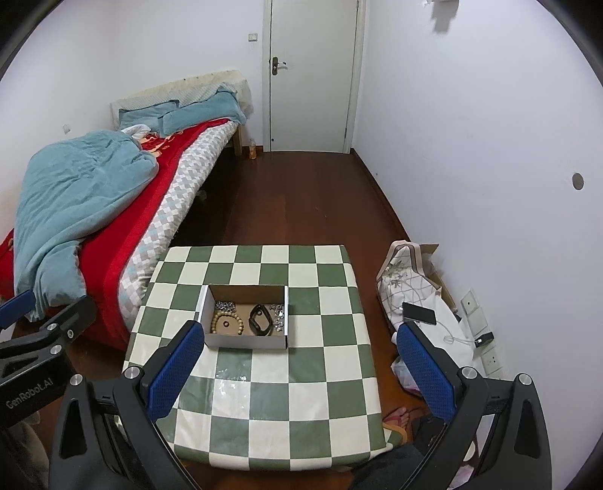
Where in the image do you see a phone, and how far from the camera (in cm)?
[418,313], 78.7 cm

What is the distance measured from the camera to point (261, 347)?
0.448 meters

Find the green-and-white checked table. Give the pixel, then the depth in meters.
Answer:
[271, 406], 0.371 meters

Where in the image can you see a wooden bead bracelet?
(225,323)

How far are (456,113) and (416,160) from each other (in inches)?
16.94

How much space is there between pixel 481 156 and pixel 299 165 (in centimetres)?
166.8

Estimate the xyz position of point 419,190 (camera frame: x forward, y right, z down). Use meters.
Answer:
(1.127, 0.659, -0.361)

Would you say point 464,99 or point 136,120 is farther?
point 136,120

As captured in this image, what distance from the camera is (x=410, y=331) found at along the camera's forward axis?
96 millimetres

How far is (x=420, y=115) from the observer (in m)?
0.988

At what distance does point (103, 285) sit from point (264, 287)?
477 mm

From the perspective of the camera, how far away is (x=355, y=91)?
1810 mm

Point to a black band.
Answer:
[260,320]

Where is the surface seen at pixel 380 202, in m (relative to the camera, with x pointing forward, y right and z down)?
(1.681, 0.619, -0.407)

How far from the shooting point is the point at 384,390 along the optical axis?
76.8 centimetres

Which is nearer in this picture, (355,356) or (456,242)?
(355,356)

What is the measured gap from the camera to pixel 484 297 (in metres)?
0.653

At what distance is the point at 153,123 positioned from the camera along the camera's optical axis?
1.550 metres

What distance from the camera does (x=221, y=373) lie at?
409 mm

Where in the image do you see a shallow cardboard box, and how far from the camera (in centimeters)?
[245, 342], 42.8 centimeters

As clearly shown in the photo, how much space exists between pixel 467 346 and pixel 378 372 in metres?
0.377

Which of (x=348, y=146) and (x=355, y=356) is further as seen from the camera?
(x=348, y=146)
